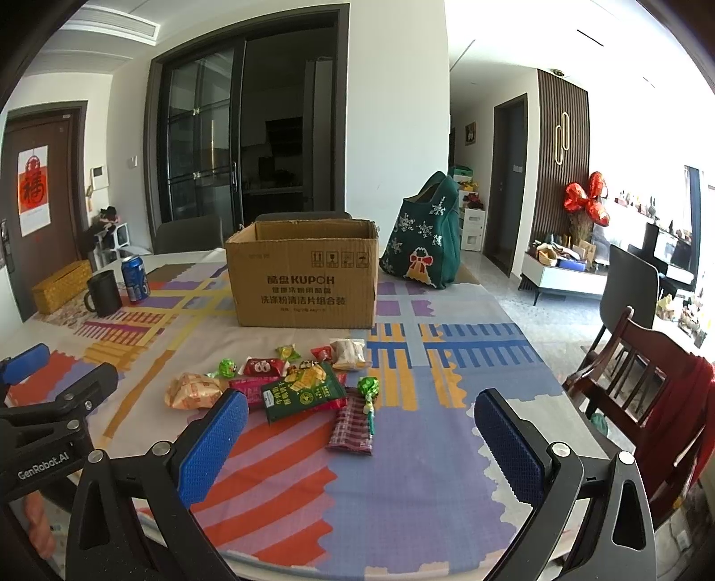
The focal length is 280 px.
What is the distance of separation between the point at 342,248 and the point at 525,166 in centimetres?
281.1

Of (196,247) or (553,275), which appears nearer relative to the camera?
(196,247)

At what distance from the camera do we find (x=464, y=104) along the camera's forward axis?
3.219m

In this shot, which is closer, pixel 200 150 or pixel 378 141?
pixel 378 141

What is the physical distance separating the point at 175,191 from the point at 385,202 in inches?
62.55

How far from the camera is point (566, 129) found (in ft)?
5.299

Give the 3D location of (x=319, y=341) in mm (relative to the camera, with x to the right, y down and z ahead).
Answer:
(-63, 51, 413)

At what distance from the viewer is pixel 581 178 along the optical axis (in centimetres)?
184.6

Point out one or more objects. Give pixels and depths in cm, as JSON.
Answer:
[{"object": "snacks", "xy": [287, 384], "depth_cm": 28.2}, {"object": "cardboard box", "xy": [303, 277], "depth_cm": 39.7}]

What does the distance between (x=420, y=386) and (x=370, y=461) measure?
125 millimetres

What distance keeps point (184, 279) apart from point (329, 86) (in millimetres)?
1474

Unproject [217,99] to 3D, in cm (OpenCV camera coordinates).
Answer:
(-99.1, -143.5, 129.7)

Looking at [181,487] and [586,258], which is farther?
[586,258]

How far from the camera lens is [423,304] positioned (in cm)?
52.6

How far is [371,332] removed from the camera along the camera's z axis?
1.448 feet

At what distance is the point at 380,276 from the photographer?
64.9cm

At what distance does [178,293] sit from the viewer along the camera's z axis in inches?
22.14

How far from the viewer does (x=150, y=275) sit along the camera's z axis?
68.7 centimetres
